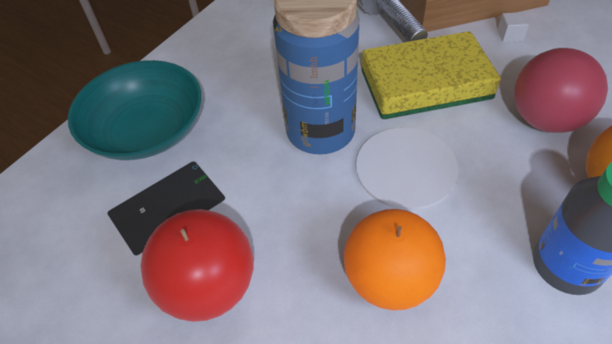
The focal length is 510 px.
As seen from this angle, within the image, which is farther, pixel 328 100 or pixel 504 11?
pixel 504 11

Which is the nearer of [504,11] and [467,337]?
[467,337]

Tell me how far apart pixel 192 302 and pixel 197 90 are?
21.6 centimetres

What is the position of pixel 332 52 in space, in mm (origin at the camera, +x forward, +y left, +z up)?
(362, -19, 84)

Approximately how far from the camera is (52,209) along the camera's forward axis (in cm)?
43.6

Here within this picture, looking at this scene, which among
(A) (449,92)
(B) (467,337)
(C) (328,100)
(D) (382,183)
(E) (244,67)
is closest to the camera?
(B) (467,337)

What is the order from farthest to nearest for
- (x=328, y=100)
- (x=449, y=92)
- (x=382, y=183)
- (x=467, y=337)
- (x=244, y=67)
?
1. (x=244, y=67)
2. (x=449, y=92)
3. (x=382, y=183)
4. (x=328, y=100)
5. (x=467, y=337)

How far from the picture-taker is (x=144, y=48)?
2.016m

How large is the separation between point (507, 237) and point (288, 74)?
0.691ft

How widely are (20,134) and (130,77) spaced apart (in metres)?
1.509

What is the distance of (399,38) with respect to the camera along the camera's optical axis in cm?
54.7

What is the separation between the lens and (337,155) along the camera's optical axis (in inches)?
17.92

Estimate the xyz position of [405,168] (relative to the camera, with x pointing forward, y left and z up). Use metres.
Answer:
(0.438, -0.085, 0.003)

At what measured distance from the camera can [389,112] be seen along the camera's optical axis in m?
0.471

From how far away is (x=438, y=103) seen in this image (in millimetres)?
475

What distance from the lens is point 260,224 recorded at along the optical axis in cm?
41.6

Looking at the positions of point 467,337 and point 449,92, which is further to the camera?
point 449,92

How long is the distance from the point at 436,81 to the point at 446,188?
106mm

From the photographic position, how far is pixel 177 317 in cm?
33.8

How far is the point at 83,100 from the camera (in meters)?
0.474

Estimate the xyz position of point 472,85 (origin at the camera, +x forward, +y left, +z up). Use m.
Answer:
(0.465, -0.151, 0.078)

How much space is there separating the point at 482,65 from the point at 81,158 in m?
0.379

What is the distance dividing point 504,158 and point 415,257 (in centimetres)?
17.1
